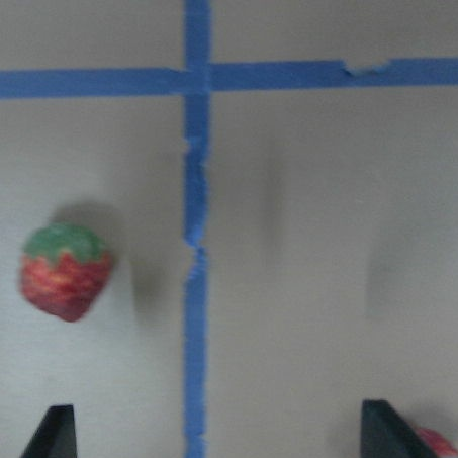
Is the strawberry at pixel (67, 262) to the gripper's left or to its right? left
